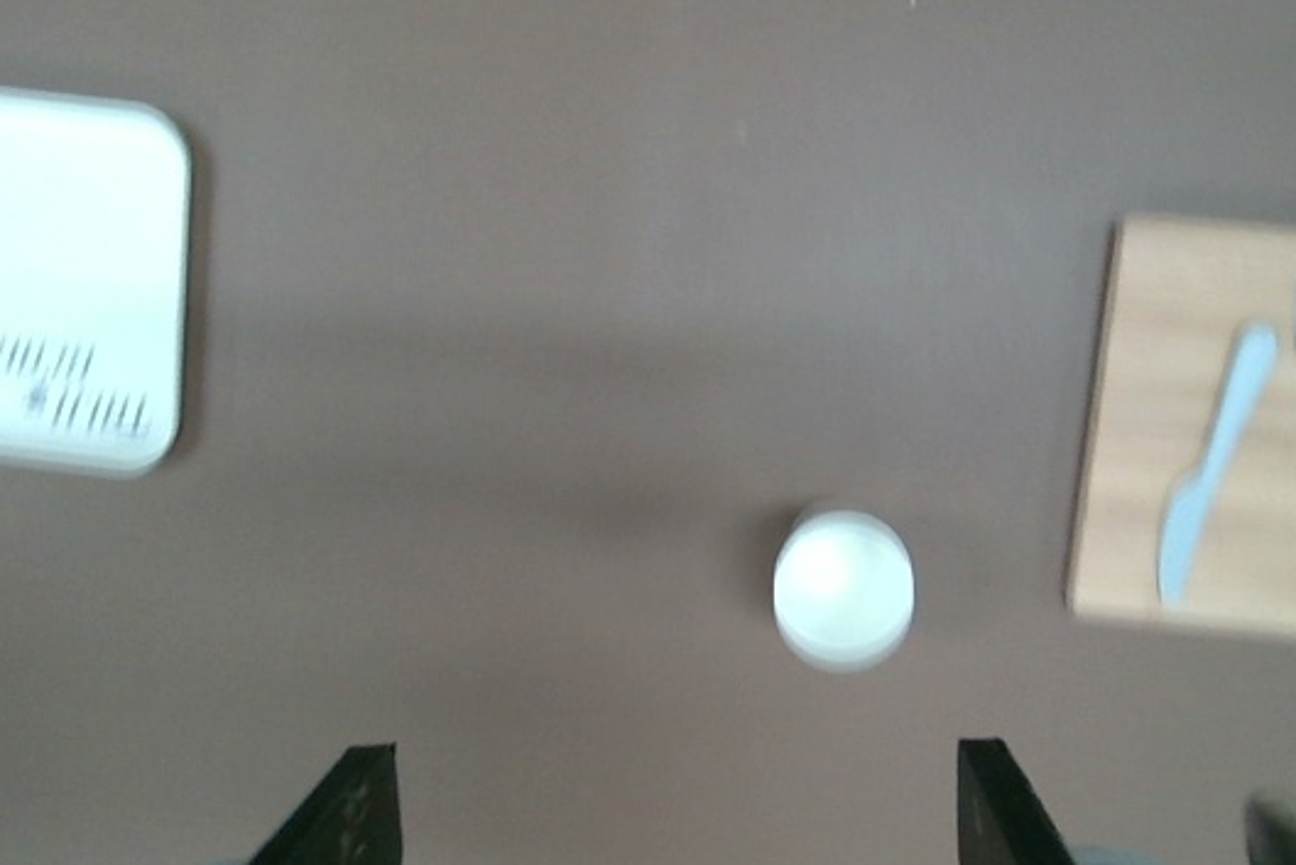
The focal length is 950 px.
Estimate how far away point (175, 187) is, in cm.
57.5
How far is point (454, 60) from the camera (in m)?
0.568
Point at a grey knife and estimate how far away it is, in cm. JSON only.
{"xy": [1255, 351], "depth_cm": 55.8}
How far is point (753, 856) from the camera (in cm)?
61.7
